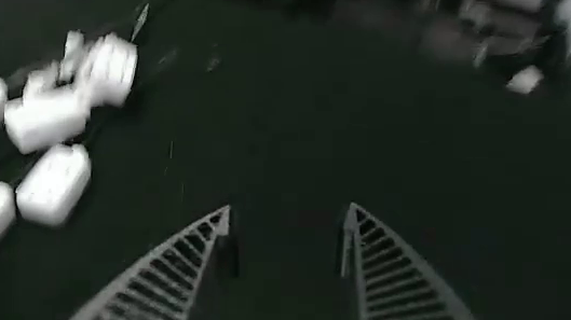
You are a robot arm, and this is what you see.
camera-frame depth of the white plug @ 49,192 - 315 millimeters
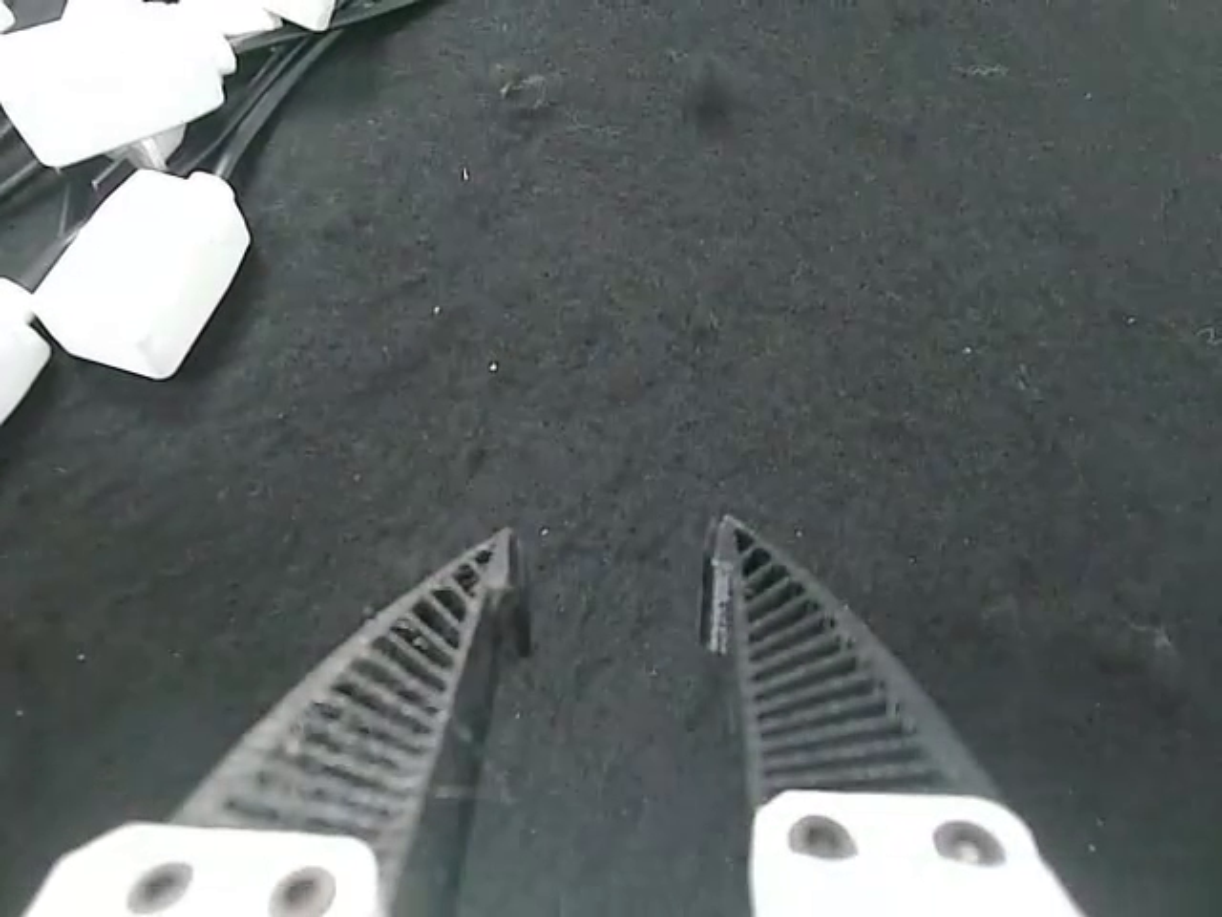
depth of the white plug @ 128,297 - 195 millimeters
